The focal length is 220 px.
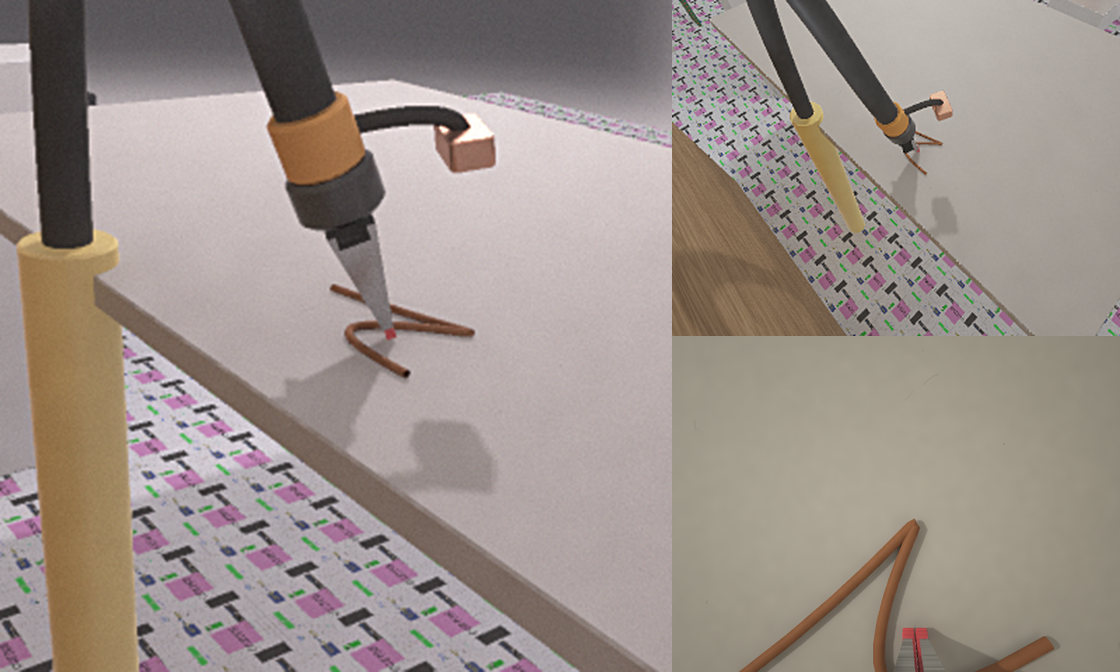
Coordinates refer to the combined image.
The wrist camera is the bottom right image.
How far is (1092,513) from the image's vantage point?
0.13 metres

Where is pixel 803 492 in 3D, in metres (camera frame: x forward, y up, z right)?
(0.156, 0.008, -0.065)

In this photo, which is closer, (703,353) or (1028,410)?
(1028,410)

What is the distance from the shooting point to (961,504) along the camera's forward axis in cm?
14.0

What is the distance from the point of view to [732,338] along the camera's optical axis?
7.64 inches

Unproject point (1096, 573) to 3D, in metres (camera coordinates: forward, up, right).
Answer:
(0.122, -0.041, 0.116)

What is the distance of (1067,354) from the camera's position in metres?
0.15

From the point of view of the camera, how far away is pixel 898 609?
0.13 m

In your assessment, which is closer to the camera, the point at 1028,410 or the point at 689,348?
the point at 1028,410

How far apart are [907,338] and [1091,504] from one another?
0.17m

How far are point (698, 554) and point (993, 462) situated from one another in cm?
21.1

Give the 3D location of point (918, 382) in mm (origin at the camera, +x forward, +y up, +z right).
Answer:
(163, 89, 17)

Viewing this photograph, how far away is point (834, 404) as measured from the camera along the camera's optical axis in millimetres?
168

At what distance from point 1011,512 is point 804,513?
136mm

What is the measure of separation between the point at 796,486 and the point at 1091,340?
23.0cm

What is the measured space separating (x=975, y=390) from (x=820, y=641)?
0.639ft

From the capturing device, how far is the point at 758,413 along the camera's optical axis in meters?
0.17

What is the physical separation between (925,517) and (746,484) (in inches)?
5.19

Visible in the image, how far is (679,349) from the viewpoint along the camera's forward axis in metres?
0.20

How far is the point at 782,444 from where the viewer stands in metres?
0.17
